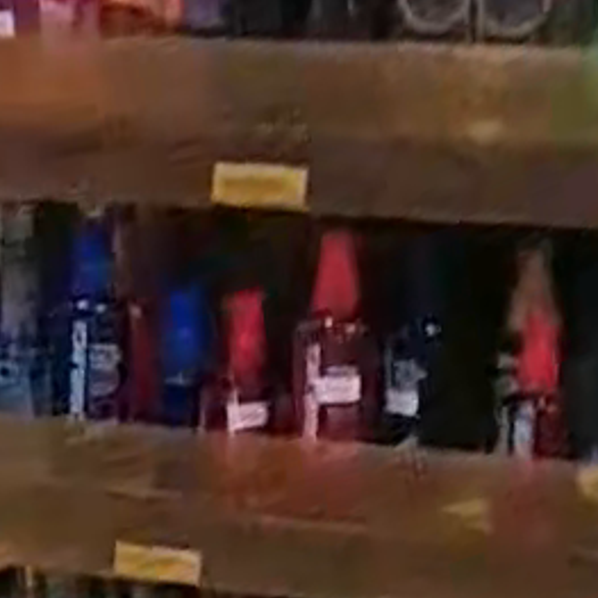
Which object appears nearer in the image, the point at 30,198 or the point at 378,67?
the point at 378,67

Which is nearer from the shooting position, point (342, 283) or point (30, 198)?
point (342, 283)

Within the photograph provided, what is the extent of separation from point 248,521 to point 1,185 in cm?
24.4

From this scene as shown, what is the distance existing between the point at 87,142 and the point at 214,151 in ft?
0.244

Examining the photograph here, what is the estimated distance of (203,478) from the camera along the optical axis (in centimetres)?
79.2

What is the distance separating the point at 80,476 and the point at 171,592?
8.9 cm

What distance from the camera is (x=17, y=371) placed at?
2.735 feet

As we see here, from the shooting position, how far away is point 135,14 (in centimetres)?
84.6

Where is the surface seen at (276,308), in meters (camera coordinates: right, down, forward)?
(-0.012, 0.005, 0.782)

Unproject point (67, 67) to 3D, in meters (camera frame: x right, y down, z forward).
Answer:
(-0.122, -0.122, 0.783)

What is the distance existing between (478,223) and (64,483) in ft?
0.892

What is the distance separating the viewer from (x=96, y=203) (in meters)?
0.830

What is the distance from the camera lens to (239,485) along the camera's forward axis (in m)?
0.785

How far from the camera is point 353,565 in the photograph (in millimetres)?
786

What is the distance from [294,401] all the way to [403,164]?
0.136 meters

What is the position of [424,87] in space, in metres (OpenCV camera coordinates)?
(0.063, -0.106, 0.750)

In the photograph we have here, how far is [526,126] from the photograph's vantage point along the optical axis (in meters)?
0.734

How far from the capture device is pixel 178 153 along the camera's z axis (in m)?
0.799

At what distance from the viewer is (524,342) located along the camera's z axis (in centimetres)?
76.5

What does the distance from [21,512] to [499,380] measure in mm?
281
